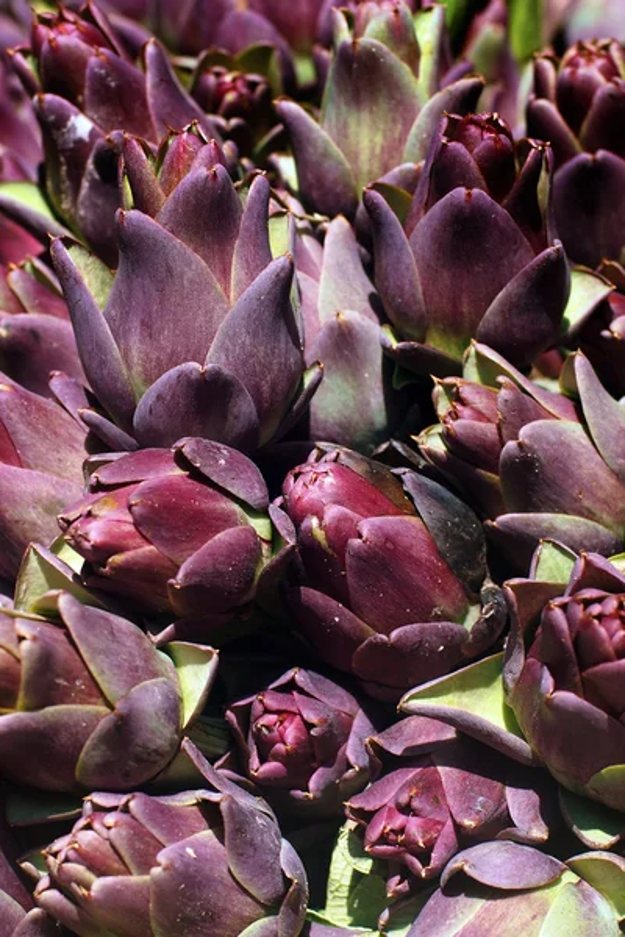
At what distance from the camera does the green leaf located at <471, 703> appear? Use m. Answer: That's 0.517 m.
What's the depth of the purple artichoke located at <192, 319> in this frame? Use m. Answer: Roughly 0.527 m from the viewpoint.
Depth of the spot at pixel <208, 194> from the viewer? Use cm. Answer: It's roughly 52.1 cm from the lens.
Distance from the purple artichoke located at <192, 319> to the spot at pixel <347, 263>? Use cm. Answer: I'd say 8.8 cm.
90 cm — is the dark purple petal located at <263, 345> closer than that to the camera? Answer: Yes
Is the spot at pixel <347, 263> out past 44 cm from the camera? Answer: Yes
